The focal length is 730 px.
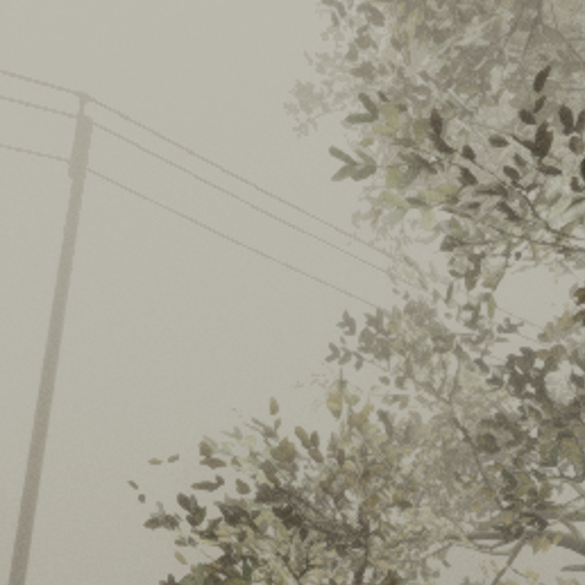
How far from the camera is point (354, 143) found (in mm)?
13992

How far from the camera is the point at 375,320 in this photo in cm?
842

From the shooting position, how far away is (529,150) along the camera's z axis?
12.4 ft

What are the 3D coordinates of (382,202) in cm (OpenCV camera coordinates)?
(51, -44, 417)

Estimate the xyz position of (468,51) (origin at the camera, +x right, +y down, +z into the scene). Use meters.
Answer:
(1.53, -1.94, 6.71)

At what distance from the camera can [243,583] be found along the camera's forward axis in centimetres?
559

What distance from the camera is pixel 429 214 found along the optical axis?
420 cm

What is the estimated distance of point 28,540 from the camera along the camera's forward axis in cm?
1238

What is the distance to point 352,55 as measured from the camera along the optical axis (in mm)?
7120

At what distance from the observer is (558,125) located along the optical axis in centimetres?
856
